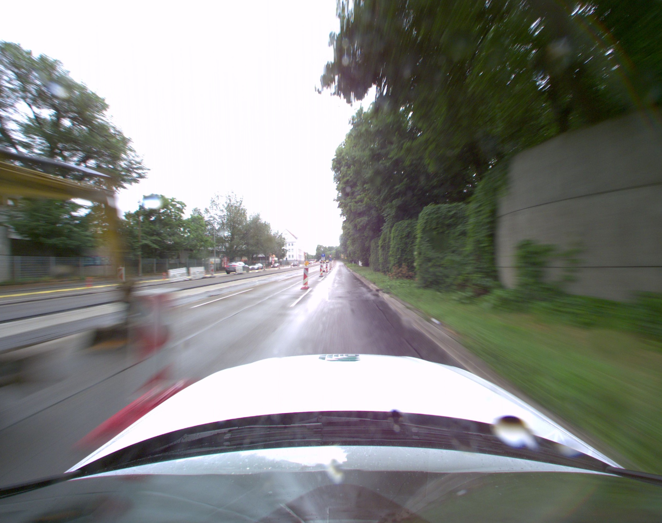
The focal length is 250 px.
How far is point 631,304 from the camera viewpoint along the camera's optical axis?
4214 mm

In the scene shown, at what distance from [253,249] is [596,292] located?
208 ft

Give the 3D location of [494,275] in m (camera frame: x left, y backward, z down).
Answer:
(-4.98, -7.78, 0.48)

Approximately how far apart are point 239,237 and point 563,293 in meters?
63.8

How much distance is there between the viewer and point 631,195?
4827mm

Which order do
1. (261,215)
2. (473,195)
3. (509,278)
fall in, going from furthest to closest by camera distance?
(261,215) > (473,195) > (509,278)

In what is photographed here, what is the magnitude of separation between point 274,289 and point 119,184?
33.7 feet

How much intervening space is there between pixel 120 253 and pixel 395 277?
1575 centimetres

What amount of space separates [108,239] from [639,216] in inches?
384

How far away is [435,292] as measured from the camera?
9.89 m

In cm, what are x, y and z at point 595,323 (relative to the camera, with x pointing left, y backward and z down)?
(-494, -471, 119)

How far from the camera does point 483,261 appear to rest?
8.14 metres

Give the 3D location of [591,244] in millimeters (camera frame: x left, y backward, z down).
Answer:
(-5409, -5229, -336)

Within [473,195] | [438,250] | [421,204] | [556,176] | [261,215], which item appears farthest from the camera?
[261,215]

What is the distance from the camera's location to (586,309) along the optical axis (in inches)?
192

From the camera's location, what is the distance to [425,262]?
42.4 ft

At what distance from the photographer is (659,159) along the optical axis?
4609mm

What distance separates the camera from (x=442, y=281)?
1087cm

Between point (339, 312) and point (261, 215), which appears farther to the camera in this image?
point (261, 215)

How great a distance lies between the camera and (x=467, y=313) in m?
5.64

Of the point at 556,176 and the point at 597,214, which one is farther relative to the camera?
the point at 556,176

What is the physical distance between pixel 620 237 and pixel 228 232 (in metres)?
61.9

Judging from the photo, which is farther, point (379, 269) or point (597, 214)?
point (379, 269)
